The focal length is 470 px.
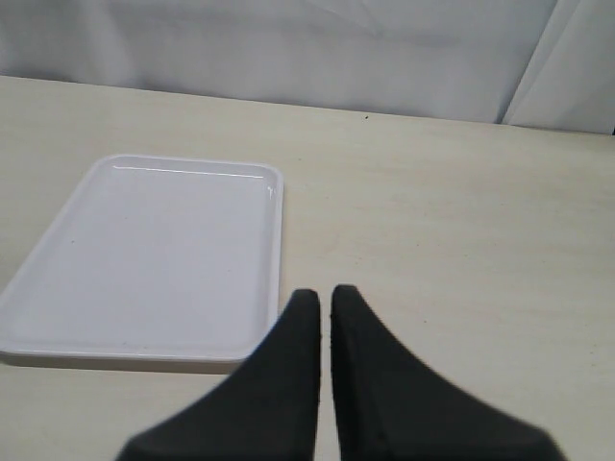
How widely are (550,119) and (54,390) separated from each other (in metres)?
0.726

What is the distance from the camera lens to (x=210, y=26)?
679 millimetres

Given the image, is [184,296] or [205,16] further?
[205,16]

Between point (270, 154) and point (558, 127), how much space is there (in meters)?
0.459

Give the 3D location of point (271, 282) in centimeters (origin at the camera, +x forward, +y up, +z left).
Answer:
(39.0, -5.9, 2.9)

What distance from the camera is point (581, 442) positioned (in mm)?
309

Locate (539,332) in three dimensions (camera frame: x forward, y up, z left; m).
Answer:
(0.385, -0.097, -0.188)

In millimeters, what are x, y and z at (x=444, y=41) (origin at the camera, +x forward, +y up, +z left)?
(677, 242, -196)

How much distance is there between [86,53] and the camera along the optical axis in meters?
0.709

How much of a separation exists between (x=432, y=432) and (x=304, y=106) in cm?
71.5

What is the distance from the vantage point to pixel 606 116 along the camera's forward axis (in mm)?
720

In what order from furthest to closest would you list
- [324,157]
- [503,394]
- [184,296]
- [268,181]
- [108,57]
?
[108,57], [324,157], [268,181], [184,296], [503,394]

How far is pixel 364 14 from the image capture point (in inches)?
26.08

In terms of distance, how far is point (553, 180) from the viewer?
0.609 m

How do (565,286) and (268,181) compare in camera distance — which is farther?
(268,181)

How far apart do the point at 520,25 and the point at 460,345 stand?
1.629ft

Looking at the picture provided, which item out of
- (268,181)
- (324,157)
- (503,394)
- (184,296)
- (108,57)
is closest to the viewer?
(503,394)

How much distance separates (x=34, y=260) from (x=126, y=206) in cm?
10.4

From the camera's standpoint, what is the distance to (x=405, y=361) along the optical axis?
3.13 inches

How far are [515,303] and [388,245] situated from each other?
12.1cm

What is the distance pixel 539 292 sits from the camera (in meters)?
0.426

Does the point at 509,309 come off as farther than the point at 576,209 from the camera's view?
No

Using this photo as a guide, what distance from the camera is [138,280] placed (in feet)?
1.270
